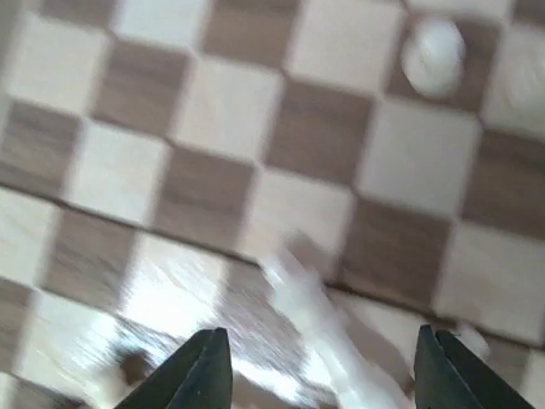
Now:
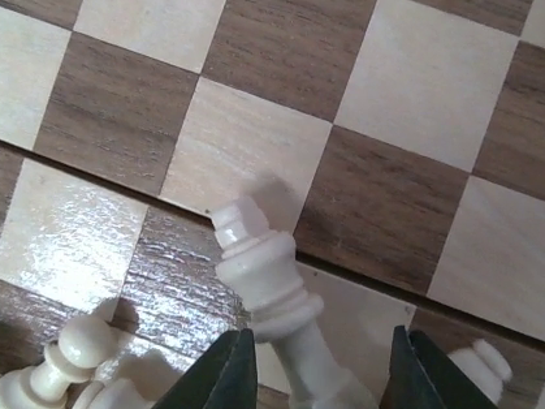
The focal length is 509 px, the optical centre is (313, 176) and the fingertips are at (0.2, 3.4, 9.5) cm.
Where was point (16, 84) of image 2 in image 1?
[133, 180]
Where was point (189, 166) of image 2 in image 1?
[254, 229]
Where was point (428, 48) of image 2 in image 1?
[417, 136]
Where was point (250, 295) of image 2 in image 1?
[298, 318]
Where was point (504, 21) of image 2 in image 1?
[467, 113]
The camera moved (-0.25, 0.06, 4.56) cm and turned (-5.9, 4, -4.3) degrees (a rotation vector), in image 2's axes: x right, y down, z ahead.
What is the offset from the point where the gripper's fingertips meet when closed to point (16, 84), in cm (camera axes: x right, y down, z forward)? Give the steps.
In image 1: (133, 180)
Lens distortion: small
With the camera's turn undone = (133, 180) rotated by (5.9, -4, 4.3) degrees = (93, 111)
Parallax in x = 93 − 16 = 77 px
Pixels from centre = 93 − 313 = -220 px
Depth = (focal length × move right − pixels from centre × move ahead) / parallax = (509 × (-0.25) − (-220) × 4.56) / 77 = (-127.25 − (-1003.2)) / 77 = 875.95 / 77 = 11.4 cm
Right of the camera = (x − centre x) × depth / focal length = (16 − 313) × 11.4 / 509 = -6.7 cm
Down from the camera = (y − centre y) × depth / focal length = (84 − 176) × 11.4 / 509 = -2.1 cm
From the fingertips = (right, down, depth) − fingertips = (-6.7, -2.1, 11.4) − (0.2, 3.4, 9.5) = (-6.9, -5.5, 1.9) cm
Would the fingertips close on that exact spot? no
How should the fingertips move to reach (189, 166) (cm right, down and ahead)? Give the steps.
In image 1: (254, 229)
Lens distortion: small
With the camera's turn undone = (254, 229) rotated by (5.9, -4, 4.3) degrees = (216, 171)
Parallax in x = 216 − 189 = 27 px
Pixels from centre = 216 − 313 = -97 px
Depth = (focal length × move right − pixels from centre × move ahead) / parallax = (509 × (-0.25) − (-97) × 4.56) / 27 = (-127.25 − (-442.32)) / 27 = 315.07 / 27 = 11.7 cm
Right of the camera = (x − centre x) × depth / focal length = (189 − 313) × 11.7 / 509 = -2.9 cm
Down from the camera = (y − centre y) × depth / focal length = (166 − 176) × 11.7 / 509 = -0.2 cm
From the fingertips = (right, down, depth) − fingertips = (-2.9, -0.2, 11.7) − (0.2, 3.4, 9.5) = (-3.1, -3.6, 2.2) cm
Would the fingertips close on that exact spot? no
